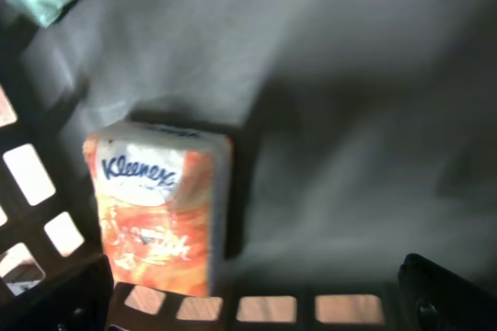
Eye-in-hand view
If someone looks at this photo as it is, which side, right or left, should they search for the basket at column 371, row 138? Right
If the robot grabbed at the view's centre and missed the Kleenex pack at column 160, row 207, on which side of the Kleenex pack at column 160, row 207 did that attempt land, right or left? Right
